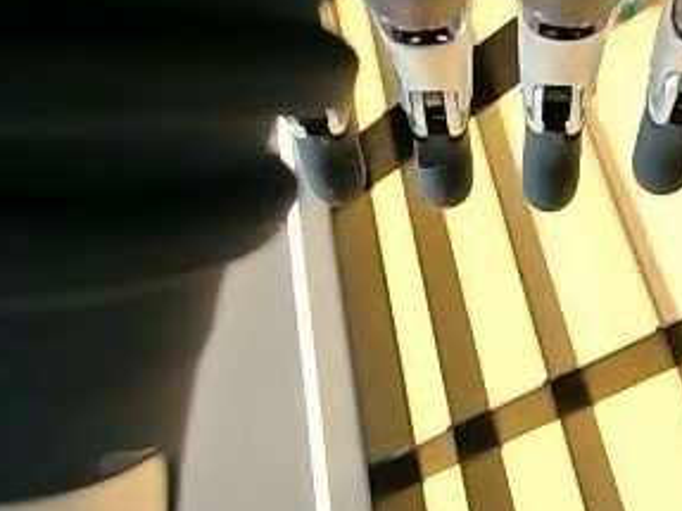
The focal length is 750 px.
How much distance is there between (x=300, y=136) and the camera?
6.42 inches

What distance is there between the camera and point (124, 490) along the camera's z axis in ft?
0.223

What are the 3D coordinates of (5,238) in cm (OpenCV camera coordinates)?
(-2.3, -0.1, 5.8)

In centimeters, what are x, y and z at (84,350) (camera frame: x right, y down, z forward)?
(-2.0, 0.8, 6.2)

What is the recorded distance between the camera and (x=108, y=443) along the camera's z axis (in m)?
0.066

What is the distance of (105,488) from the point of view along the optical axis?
0.067 meters

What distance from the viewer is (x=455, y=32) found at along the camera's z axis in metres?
0.140

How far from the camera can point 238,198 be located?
2.57 inches

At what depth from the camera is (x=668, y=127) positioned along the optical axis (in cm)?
14.3

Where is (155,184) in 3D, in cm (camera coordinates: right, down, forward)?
(-1.4, -0.5, 6.2)

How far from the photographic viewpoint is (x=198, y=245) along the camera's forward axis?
0.209ft

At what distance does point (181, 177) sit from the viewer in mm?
63
